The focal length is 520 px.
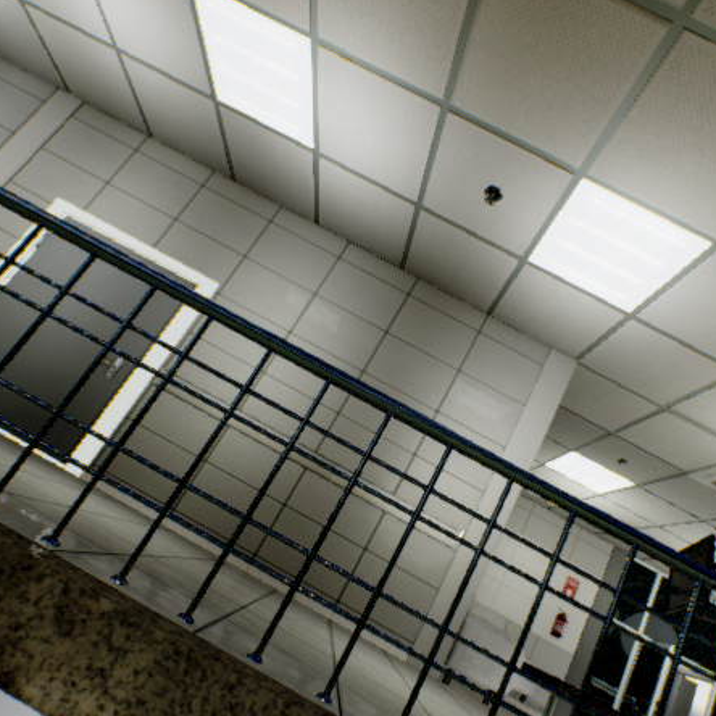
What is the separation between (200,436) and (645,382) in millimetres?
4246

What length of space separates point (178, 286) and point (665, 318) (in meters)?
3.79

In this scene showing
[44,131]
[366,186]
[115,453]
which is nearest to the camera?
[115,453]

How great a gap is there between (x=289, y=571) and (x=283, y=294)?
2663 mm

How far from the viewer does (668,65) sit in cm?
277

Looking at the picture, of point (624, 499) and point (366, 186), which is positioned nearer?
point (366, 186)

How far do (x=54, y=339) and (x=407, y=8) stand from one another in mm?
3986

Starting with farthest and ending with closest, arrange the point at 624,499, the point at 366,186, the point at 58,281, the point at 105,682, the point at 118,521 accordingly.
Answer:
the point at 624,499
the point at 58,281
the point at 366,186
the point at 118,521
the point at 105,682

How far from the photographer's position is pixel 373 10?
339 cm

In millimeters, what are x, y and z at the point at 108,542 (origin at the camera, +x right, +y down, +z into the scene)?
(-1063, 800, 2164)

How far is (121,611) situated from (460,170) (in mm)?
3660

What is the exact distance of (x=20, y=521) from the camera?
66.4 inches

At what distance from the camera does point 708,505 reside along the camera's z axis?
6.23 metres

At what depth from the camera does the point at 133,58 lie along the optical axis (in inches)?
196

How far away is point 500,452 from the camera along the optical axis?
480cm

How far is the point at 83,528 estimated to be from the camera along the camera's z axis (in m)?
2.18

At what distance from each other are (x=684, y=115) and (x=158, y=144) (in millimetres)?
4975

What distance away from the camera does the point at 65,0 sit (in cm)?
481

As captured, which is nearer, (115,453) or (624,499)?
(115,453)

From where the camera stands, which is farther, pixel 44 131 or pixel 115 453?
pixel 44 131

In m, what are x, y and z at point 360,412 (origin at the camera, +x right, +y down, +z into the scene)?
(0.03, 0.54, 4.87)

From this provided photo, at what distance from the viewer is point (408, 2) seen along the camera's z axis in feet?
10.6

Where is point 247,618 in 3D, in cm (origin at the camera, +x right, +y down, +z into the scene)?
(-48, 114, 214)
